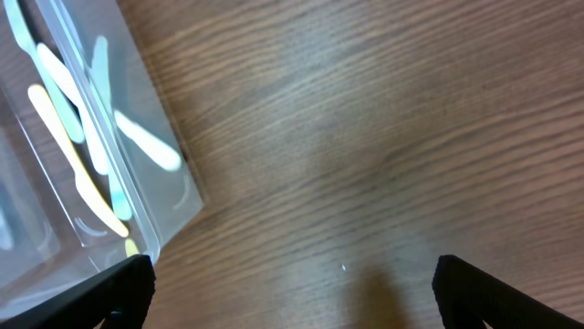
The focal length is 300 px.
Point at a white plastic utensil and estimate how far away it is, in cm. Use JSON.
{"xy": [89, 195], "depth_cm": 30.3}
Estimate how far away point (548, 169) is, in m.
0.234
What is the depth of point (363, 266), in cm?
27.7
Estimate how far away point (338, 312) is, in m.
0.290
